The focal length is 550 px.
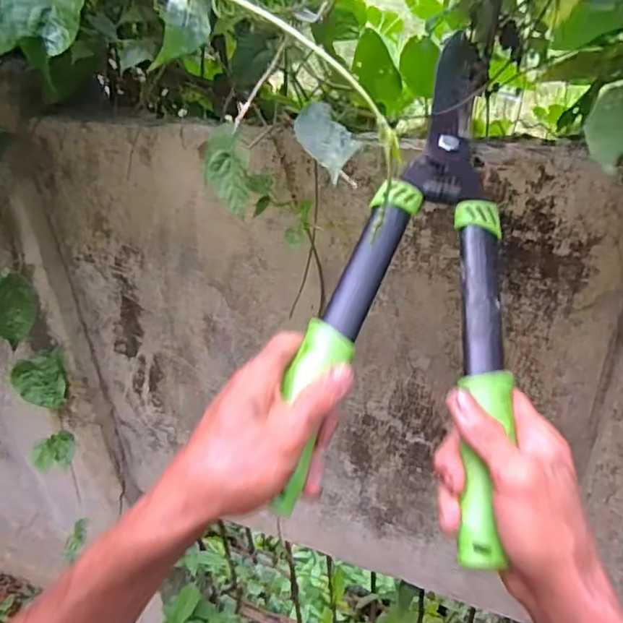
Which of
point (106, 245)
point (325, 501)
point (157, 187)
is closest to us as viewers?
point (157, 187)

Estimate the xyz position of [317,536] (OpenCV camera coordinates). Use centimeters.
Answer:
(1.0, 37.0, 90.6)

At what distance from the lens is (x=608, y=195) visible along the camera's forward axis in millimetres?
501

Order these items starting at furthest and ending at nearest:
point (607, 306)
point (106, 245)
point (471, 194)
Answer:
point (106, 245), point (607, 306), point (471, 194)

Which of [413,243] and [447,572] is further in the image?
[447,572]

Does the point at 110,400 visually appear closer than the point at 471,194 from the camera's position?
No

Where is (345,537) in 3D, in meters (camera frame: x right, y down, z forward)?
(0.056, 0.366, 0.894)

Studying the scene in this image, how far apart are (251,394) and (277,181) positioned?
32.0 cm

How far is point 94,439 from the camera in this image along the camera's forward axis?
988 mm

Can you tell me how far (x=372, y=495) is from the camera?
828 mm

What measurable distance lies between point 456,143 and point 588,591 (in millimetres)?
348

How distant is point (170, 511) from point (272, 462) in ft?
0.208

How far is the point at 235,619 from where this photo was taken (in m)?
1.197

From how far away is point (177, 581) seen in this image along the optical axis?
1226 millimetres

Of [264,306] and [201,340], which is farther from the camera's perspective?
[201,340]

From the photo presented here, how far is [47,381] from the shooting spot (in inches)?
28.86

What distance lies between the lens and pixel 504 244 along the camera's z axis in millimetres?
563

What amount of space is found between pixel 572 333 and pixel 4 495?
4.553ft

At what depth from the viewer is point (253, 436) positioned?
32.2 cm

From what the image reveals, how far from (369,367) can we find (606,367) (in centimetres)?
27.1

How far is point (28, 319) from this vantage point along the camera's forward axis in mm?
700

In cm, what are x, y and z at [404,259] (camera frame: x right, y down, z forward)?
(10.3, -5.8, 61.4)

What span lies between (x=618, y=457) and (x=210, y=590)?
3.220 ft
